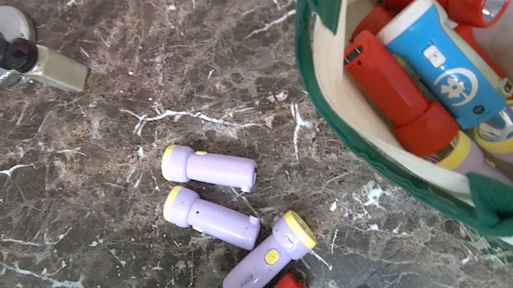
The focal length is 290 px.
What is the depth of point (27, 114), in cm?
51.6
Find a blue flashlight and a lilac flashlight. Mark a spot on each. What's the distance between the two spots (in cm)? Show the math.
Blue flashlight: pixel (418, 37), depth ~ 25.7 cm
Lilac flashlight: pixel (290, 240), depth ~ 32.2 cm
Offset across the image ~ 21.2 cm
Depth offset = 32.2 - 25.7 = 6.5 cm
Straight-line distance = sqrt(offset across the image**2 + depth offset**2) = sqrt(21.2**2 + 6.5**2) = 22.2 cm
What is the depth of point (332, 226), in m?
0.354
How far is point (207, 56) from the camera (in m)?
0.433
